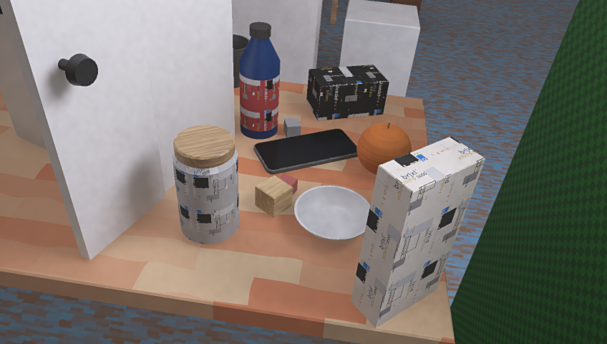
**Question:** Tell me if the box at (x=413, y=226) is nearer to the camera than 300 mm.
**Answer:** No

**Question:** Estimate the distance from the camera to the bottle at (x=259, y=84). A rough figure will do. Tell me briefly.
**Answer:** The depth is 679 mm.

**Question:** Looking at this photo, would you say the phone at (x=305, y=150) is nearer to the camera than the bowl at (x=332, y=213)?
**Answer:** No

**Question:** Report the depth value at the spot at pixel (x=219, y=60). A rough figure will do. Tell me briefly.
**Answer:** I'd estimate 632 mm.

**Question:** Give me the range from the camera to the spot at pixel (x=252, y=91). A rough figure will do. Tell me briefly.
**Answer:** The camera is 687 mm from the spot at pixel (x=252, y=91).

